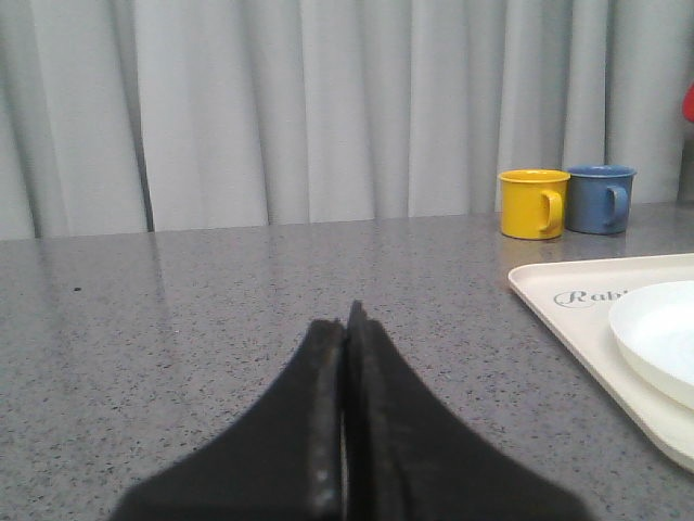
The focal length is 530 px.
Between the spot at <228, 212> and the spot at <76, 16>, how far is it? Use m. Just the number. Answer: 0.289
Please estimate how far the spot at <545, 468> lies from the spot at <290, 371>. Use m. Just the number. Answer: 0.200
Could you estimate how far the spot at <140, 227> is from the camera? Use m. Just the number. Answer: 0.713
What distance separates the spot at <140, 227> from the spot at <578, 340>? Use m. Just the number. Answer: 0.565
